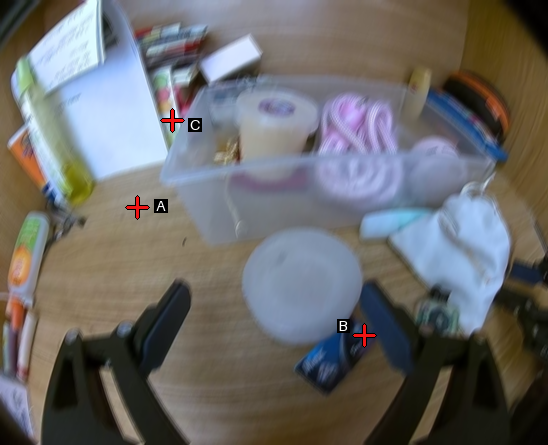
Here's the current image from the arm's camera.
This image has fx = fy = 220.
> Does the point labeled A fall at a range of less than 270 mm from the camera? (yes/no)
Yes.
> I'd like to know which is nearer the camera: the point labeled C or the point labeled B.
Closer: the point labeled B
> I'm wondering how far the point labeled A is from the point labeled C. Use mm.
Looks like 105 mm.
